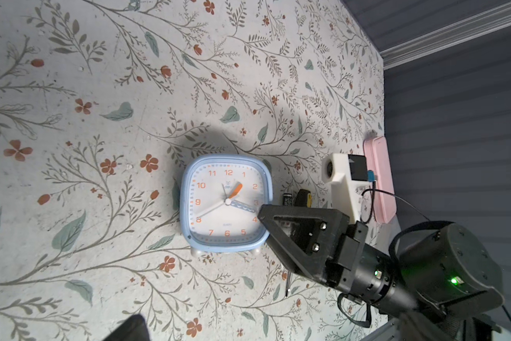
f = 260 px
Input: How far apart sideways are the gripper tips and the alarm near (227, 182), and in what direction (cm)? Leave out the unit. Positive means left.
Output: 4.2
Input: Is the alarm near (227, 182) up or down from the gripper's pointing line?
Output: down
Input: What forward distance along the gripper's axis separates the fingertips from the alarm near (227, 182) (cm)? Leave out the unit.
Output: 16.1
